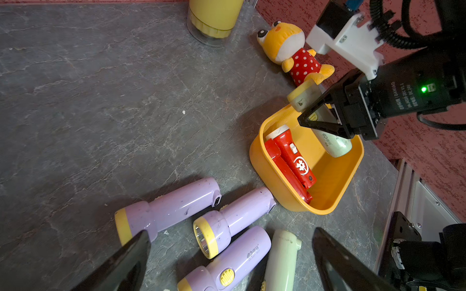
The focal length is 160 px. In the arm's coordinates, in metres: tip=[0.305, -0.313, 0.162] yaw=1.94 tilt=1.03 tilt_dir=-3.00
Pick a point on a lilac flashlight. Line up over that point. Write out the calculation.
Lilac flashlight: pixel (217, 225)
Where the gripper would land: (191, 241)
Gap right in the picture: about 0.022 m
Gap up in the picture: about 0.015 m
Picture right, in the arm's axes = (cos(yaw), sin(yaw)) = (cos(1.94), sin(1.94)) = (-0.361, 0.933)
Picture up, in the arm's axes = (-sin(yaw), cos(yaw)) = (-0.933, -0.361)
Move = gap right * picture right + gap up * picture up = 0.022 * (-0.361, 0.933) + 0.015 * (-0.933, -0.361) = (-0.022, 0.015) m
Goal = tip + move = (0.305, -0.313) + (-0.022, 0.015) = (0.283, -0.298) m
Distance to move = sqrt((-0.022)^2 + 0.015^2) = 0.027 m
Already lined up (within 0.02 m)? 0.027 >= 0.02, so no
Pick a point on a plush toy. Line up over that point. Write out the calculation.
Plush toy: pixel (282, 40)
Where the gripper would land: (191, 241)
Gap right in the picture: about 0.165 m
Gap up in the picture: about 0.409 m
Picture right, in the arm's axes = (cos(yaw), sin(yaw)) = (cos(1.94), sin(1.94)) = (-0.361, 0.933)
Picture up, in the arm's axes = (-sin(yaw), cos(yaw)) = (-0.933, -0.361)
Move = gap right * picture right + gap up * picture up = 0.165 * (-0.361, 0.933) + 0.409 * (-0.933, -0.361) = (-0.441, 0.006) m
Goal = tip + move = (0.305, -0.313) + (-0.441, 0.006) = (-0.136, -0.307) m
Distance to move = sqrt((-0.441)^2 + 0.006^2) = 0.441 m
Already lined up (within 0.02 m)? 0.441 >= 0.02, so no
